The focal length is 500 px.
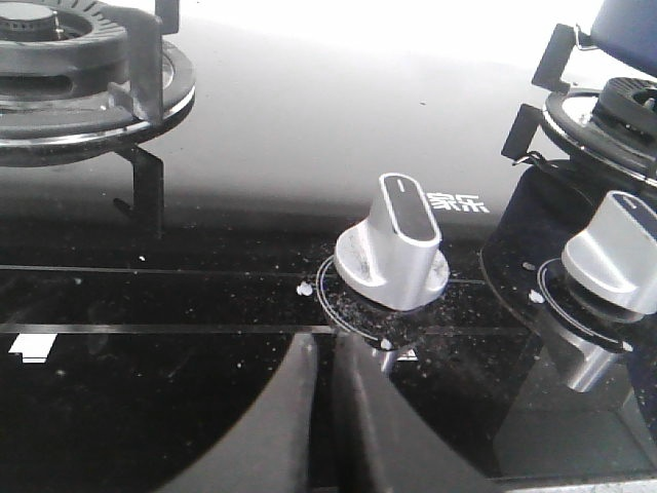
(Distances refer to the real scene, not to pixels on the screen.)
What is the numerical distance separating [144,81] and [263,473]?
0.722 ft

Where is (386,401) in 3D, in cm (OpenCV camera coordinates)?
(0.9, 2.7, 7.7)

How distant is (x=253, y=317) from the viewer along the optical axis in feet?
0.571

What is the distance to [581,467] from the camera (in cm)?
14.9

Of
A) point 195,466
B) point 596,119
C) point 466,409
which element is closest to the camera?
point 195,466

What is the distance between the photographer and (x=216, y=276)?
7.39 inches

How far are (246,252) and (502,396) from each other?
0.106m

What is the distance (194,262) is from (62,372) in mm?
60

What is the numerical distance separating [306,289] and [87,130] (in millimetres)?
137

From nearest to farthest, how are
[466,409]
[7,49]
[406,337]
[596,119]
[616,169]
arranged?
[466,409] → [406,337] → [7,49] → [616,169] → [596,119]

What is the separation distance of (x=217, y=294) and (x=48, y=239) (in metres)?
0.067

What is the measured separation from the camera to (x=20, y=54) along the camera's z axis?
240 mm

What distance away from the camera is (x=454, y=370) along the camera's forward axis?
0.171m

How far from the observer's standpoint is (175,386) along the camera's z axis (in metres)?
0.147

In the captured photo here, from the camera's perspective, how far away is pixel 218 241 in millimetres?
204

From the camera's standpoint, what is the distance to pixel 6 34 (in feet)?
0.861

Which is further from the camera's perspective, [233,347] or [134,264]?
[134,264]

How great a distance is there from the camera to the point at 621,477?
14.9cm

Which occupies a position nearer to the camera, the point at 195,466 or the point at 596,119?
the point at 195,466

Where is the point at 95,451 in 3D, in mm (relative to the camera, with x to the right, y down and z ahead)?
(-58, 57, 128)

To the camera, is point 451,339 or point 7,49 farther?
point 7,49

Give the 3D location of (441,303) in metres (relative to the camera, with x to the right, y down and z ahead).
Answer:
(0.044, 0.030, 0.198)
